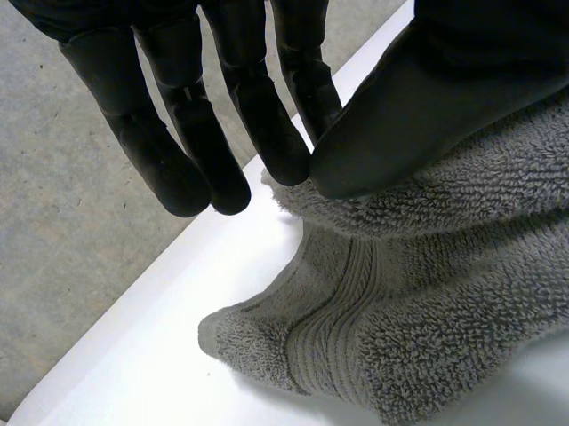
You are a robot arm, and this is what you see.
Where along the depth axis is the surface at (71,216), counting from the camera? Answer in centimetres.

That's 53.9 cm.

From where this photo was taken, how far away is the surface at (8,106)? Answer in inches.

It's about 19.2 in away.

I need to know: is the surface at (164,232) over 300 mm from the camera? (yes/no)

yes

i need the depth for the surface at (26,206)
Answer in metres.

It's about 0.512 m away.

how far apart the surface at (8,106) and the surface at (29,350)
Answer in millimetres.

They're about 367 mm apart.

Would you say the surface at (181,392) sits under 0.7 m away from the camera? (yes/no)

yes

